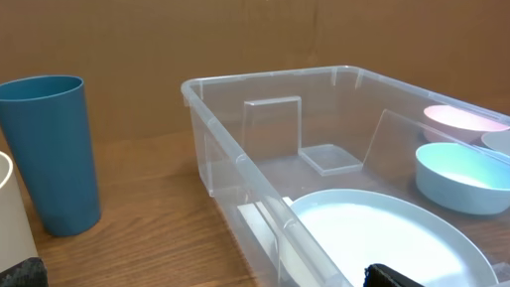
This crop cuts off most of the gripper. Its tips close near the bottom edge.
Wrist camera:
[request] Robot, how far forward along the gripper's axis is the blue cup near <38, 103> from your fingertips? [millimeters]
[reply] 212 mm
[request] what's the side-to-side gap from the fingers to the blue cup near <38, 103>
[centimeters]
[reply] left by 15.4 cm
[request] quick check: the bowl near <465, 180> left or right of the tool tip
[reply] right
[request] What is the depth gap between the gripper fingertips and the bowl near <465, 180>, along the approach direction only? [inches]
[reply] 9.1 in
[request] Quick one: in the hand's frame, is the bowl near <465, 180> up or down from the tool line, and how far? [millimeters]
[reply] down by 99 mm
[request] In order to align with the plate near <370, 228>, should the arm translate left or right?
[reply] right
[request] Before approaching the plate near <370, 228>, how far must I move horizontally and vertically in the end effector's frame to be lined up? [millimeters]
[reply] right by 172 mm; down by 143 mm
